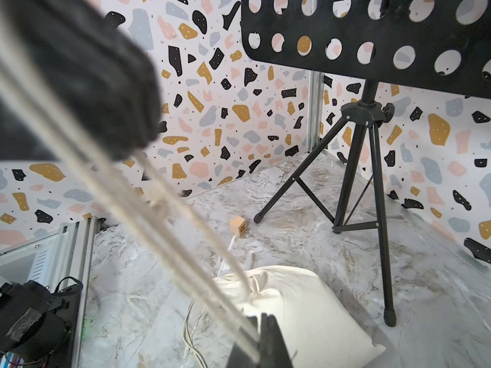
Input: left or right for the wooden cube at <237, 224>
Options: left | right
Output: left
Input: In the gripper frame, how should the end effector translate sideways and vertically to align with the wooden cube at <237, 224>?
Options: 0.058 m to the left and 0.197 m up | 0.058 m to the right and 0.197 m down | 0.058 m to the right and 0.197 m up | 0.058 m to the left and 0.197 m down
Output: 0.058 m to the left and 0.197 m down
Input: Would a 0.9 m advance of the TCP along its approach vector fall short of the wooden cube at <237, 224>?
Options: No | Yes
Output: No
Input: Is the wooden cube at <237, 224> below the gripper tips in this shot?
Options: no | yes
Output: no
